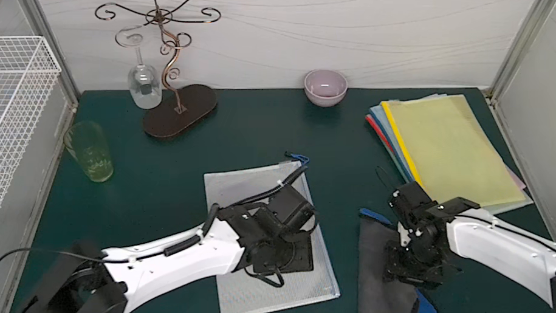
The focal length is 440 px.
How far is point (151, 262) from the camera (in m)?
0.490
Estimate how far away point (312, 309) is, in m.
0.859
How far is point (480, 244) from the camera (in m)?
0.593
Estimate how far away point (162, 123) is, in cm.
113.8
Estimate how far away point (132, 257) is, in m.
0.482
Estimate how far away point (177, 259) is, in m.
0.515
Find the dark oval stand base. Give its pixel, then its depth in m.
(181, 111), 1.185 m
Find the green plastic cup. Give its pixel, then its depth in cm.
(87, 143), 100.9 cm
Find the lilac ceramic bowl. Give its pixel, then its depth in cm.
(323, 89), 121.4 cm
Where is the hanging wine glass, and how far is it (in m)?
(143, 91), 0.995 m
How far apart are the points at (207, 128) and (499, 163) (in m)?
0.734
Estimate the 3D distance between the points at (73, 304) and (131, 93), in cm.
55.9
